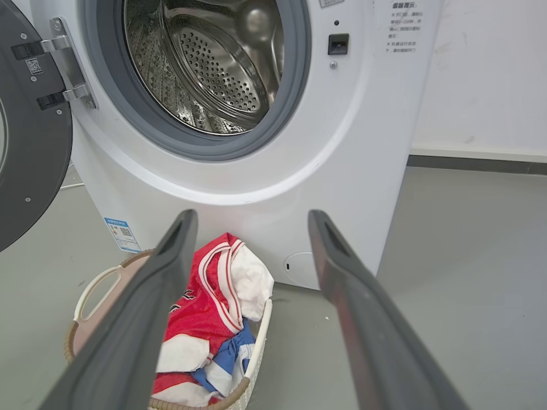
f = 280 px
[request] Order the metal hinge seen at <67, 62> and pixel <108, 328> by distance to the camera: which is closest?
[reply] Of the metal hinge seen at <67, 62> and pixel <108, 328>, nearest the camera position is pixel <108, 328>.
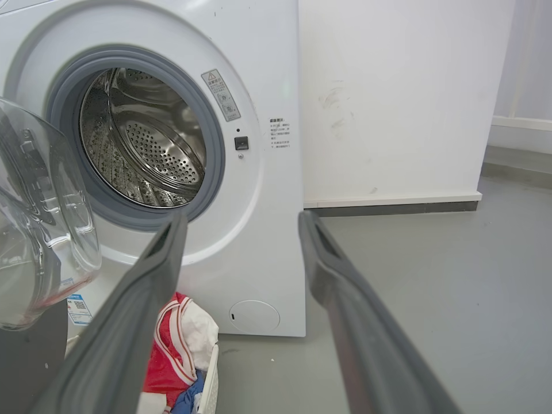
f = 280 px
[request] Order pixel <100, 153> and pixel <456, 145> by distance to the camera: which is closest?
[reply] Of pixel <100, 153> and pixel <456, 145>, nearest the camera position is pixel <100, 153>.
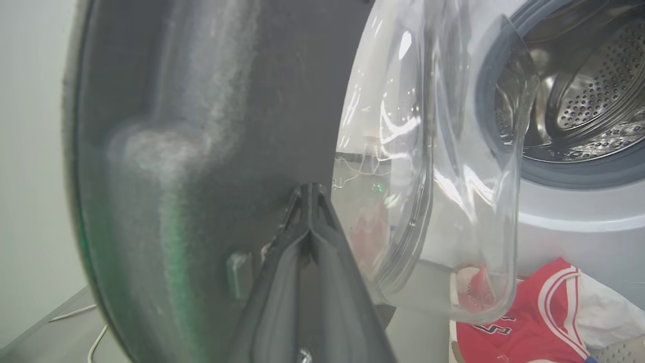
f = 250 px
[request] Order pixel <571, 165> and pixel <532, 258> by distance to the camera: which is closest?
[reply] Of pixel <571, 165> and pixel <532, 258>, nearest the camera position is pixel <571, 165>.
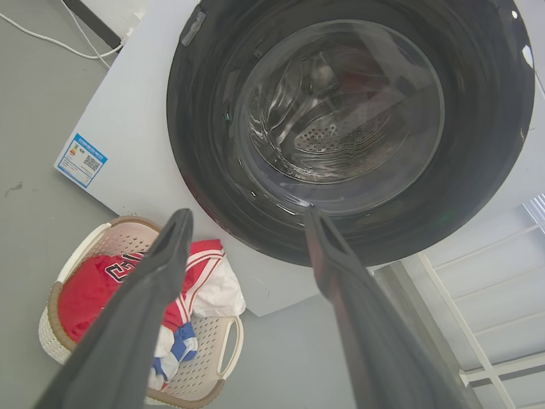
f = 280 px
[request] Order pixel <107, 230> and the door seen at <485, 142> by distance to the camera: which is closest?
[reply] Of pixel <107, 230> and the door seen at <485, 142>, nearest the camera position is the door seen at <485, 142>.
